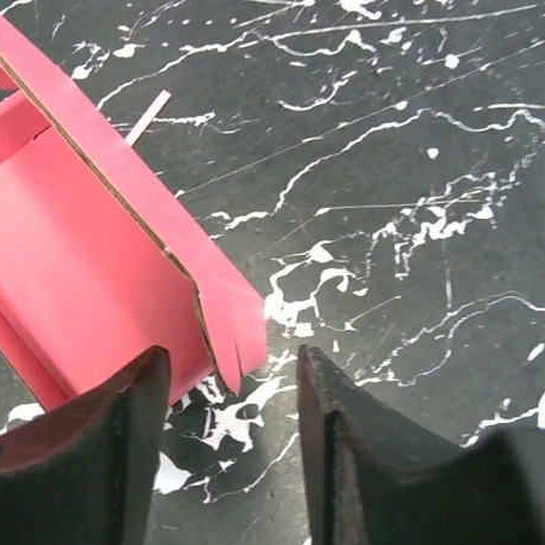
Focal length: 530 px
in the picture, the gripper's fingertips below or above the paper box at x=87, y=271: Below
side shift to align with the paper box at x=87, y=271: Left 5.7 centimetres
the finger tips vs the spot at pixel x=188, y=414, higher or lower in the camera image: Higher
